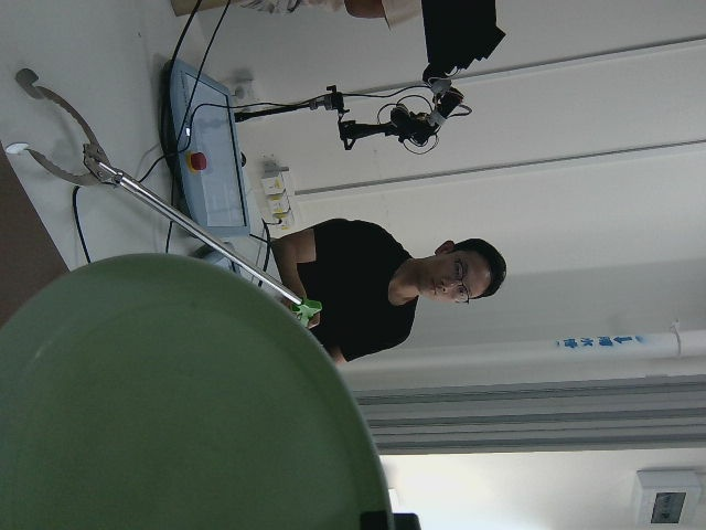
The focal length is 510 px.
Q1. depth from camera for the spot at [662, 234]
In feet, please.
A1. That's 7 ft.

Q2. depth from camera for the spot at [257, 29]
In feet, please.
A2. That's 7 ft.

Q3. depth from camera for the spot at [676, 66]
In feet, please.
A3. That's 6 ft.

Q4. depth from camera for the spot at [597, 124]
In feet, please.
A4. That's 7 ft.

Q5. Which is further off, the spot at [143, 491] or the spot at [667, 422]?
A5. I'd go with the spot at [667, 422].

